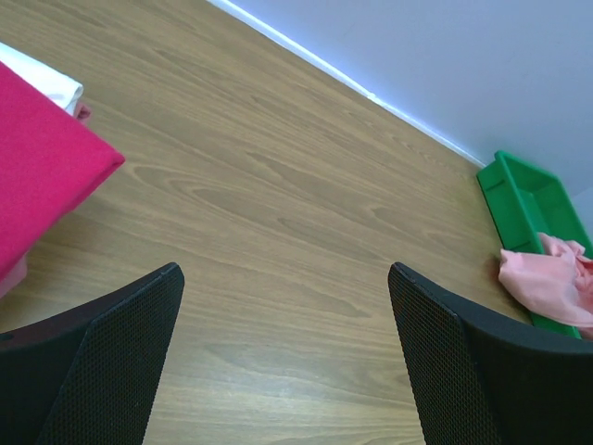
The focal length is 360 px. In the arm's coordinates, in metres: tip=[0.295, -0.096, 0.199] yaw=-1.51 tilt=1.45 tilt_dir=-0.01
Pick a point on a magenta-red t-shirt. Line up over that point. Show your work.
Magenta-red t-shirt: pixel (36, 176)
Where the gripper would land: (166, 356)
Offset right in the picture ≈ -0.109 m
Offset up in the picture ≈ 0.068 m
Picture right, in the arm's axes = (cos(yaw), sin(yaw)) = (cos(-1.51), sin(-1.51)) = (0.061, -0.998)
Picture up, in the arm's axes = (-sin(yaw), cos(yaw)) = (0.998, 0.061)
Move = offset right × picture right + offset up × picture up = -0.109 × (0.061, -0.998) + 0.068 × (0.998, 0.061) = (0.061, 0.113) m
Goal = tip + move = (0.295, -0.096) + (0.061, 0.113) = (0.356, 0.017) m
Length of the move = √(0.061² + 0.113²) = 0.128 m
Lined up already (within 0.02 m)? 0.128 ≥ 0.02, so no
